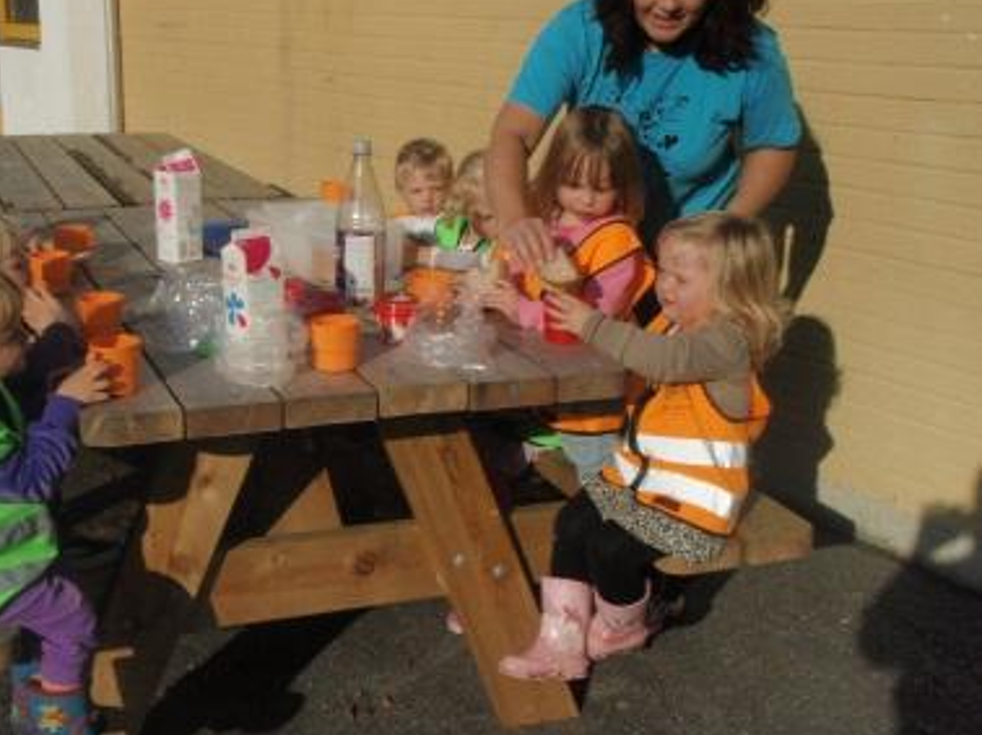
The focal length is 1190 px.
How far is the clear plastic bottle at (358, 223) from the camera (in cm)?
276.0
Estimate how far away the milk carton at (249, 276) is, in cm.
224.6
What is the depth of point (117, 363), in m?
2.15
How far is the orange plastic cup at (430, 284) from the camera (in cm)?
285.5
